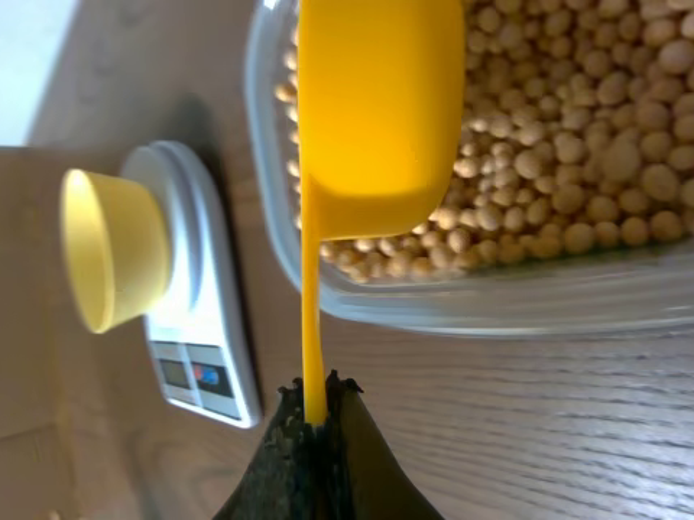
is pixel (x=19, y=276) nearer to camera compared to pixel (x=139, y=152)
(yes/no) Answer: No.
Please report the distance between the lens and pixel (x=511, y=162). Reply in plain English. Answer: 12.7 centimeters from the camera.
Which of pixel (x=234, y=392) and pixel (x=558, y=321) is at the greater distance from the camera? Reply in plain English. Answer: Pixel (x=234, y=392) sits farther back.
